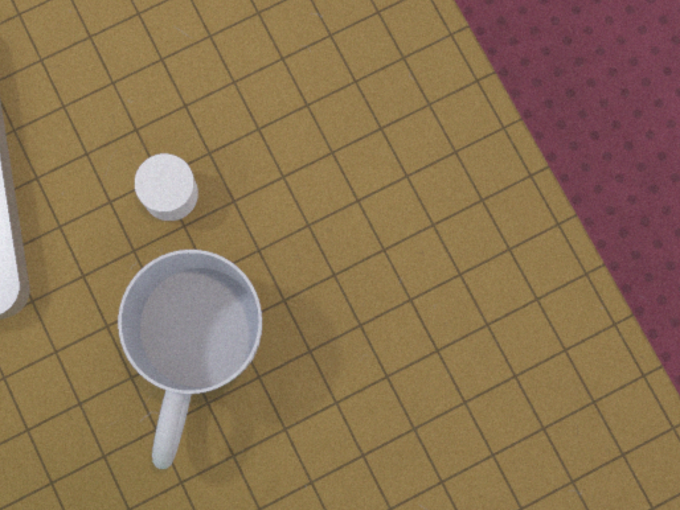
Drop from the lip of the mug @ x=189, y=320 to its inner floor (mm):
62 mm
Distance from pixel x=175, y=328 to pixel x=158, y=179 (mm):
84 mm
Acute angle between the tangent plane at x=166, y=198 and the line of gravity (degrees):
90 deg
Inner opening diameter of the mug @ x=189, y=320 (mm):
67 mm
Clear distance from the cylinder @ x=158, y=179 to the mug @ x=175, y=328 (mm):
27 mm
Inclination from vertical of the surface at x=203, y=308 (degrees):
90 deg
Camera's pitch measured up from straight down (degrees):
8 deg
